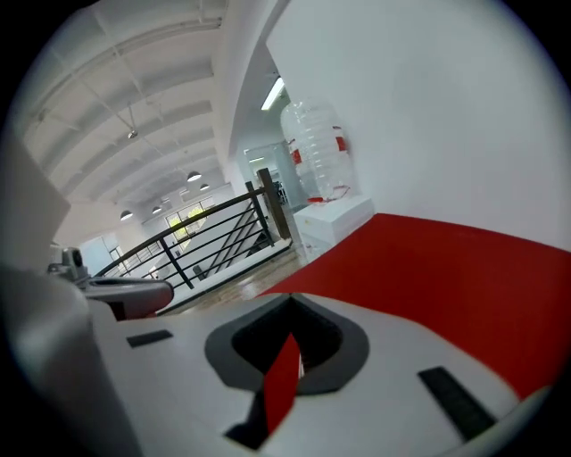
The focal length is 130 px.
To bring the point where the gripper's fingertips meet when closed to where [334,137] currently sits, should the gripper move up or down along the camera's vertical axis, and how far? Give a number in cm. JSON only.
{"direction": "up", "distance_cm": 39.3}

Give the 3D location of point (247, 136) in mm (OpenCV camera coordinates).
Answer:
(-1303, -2884, 3694)

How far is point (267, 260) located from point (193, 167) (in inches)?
190.13

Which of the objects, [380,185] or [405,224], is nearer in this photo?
[405,224]

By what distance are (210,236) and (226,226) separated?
14.82 inches

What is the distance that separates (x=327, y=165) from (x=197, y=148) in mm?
5648

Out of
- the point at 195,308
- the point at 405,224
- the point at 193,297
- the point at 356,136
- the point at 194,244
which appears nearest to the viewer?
the point at 405,224

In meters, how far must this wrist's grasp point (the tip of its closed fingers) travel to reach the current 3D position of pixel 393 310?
0.249

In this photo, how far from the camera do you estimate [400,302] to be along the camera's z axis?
20.3 centimetres

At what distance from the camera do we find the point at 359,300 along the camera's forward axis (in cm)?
25.0

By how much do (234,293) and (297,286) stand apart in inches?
62.99

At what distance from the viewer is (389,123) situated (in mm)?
349

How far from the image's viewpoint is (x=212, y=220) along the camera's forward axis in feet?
8.420

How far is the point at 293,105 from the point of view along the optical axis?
1.385 feet

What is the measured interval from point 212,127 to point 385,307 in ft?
18.536

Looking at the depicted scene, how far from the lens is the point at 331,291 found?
0.982 feet

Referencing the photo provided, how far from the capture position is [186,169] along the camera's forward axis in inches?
163.96

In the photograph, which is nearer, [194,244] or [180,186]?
[194,244]

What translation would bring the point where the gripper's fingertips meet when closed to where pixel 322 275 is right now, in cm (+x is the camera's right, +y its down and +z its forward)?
(10.1, 8.2, 25.5)

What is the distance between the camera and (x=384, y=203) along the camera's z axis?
0.525 m

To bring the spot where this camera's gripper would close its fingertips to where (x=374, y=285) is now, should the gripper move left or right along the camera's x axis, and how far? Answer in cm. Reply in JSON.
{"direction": "right", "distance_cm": 20.4}

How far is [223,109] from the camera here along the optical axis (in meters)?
1.867

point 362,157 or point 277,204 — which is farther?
point 277,204

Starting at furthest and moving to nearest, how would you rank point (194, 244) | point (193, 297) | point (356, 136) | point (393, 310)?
point (194, 244)
point (193, 297)
point (356, 136)
point (393, 310)

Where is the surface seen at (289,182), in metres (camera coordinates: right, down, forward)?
(0.024, -1.616, 4.719)

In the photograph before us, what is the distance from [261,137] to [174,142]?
303.8 centimetres

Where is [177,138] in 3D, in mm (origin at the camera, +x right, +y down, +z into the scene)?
(-3658, -2902, 3184)
